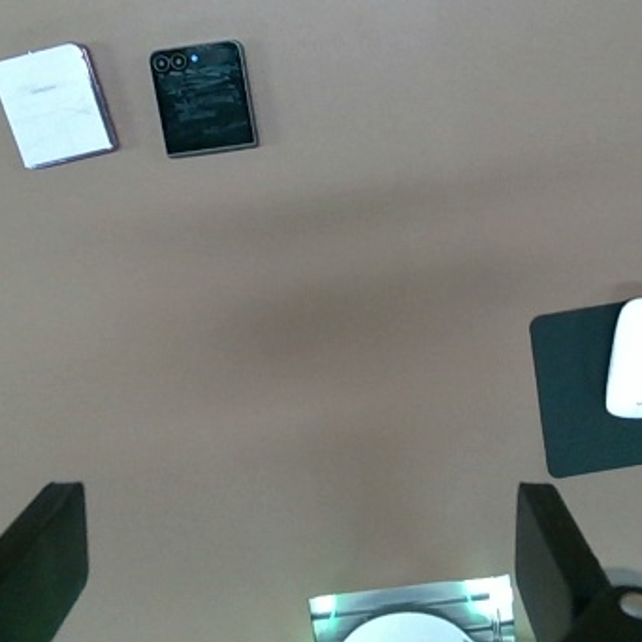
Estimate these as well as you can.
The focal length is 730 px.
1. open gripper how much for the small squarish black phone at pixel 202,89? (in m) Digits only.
0.073
